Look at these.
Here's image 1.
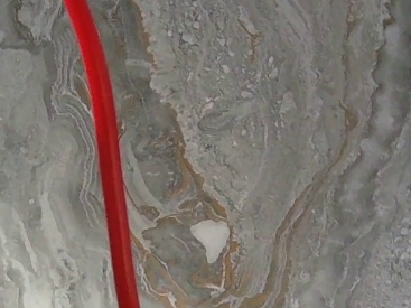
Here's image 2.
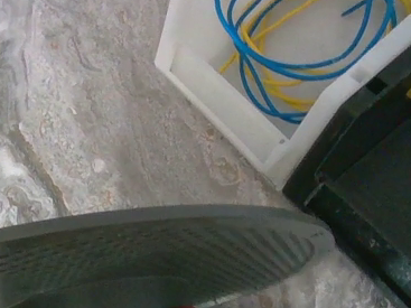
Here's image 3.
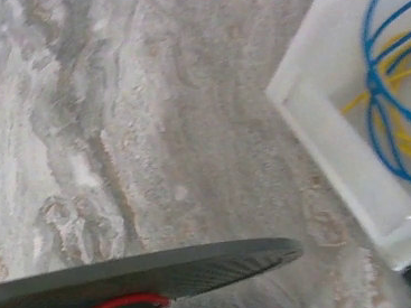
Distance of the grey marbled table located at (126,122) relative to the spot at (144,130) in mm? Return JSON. {"result_mm": 18}
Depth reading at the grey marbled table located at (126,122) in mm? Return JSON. {"result_mm": 327}
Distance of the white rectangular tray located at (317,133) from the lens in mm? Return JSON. {"result_mm": 240}
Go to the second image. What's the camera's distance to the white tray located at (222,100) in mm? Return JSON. {"result_mm": 266}
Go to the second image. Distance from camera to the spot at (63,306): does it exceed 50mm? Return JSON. {"result": true}
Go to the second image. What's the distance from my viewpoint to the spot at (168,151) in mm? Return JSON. {"result_mm": 309}
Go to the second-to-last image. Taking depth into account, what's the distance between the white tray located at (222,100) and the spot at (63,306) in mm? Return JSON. {"result_mm": 178}
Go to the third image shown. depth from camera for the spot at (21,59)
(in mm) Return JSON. {"result_mm": 393}
